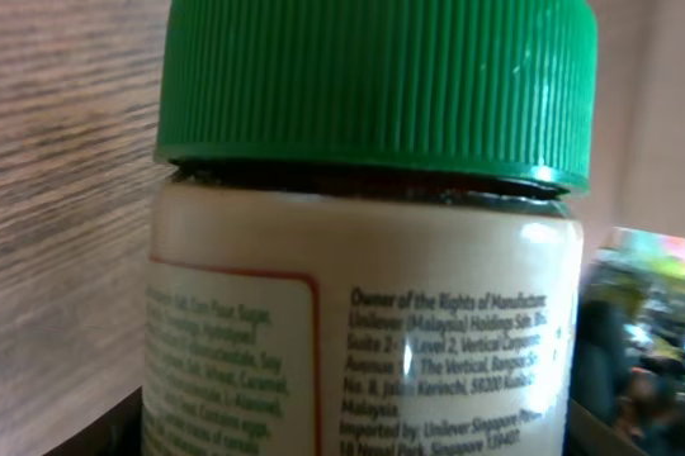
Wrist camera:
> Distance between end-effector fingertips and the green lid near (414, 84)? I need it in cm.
7.0cm
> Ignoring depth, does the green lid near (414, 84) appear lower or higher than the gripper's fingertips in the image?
higher
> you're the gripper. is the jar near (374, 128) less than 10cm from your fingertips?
yes
